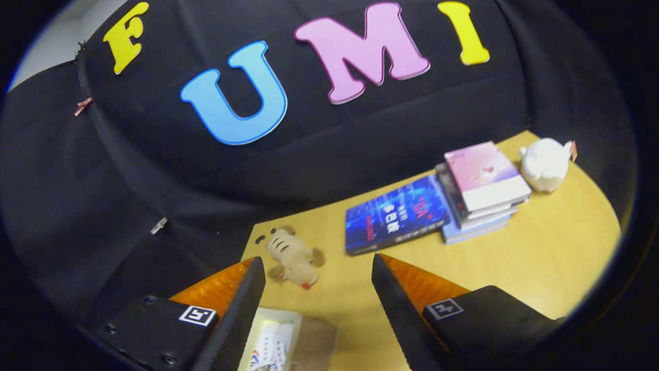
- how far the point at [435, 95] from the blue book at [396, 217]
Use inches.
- around 17.8 inches
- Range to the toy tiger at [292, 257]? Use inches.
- around 21.5 inches
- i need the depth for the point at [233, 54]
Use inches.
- around 19.7 inches
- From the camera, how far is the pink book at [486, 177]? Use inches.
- around 17.2 inches
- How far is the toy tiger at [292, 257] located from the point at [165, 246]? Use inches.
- around 26.4 inches
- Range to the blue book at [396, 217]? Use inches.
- around 20.7 inches
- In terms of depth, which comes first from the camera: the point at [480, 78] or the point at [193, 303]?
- the point at [193, 303]
